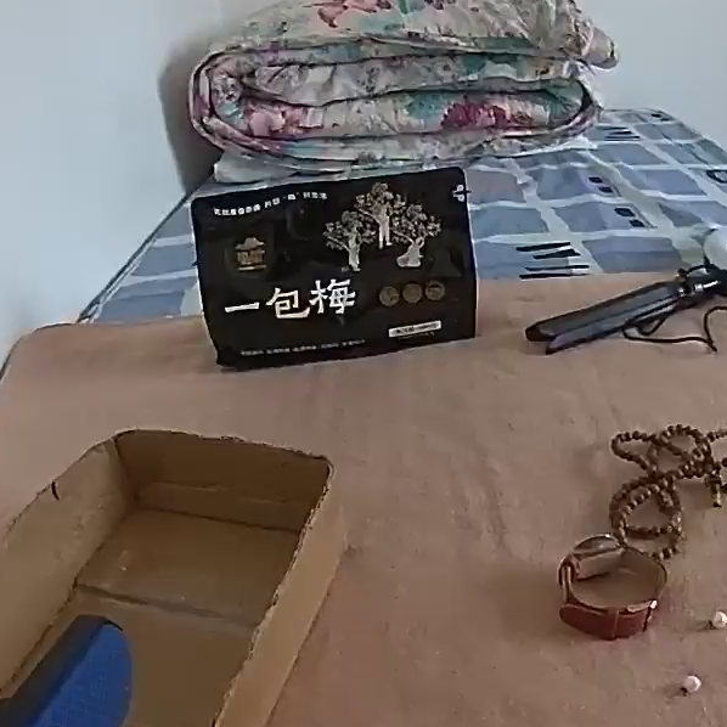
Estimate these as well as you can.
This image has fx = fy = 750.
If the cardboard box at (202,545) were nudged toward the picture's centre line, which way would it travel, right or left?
right
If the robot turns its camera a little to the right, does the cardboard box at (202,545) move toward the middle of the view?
no
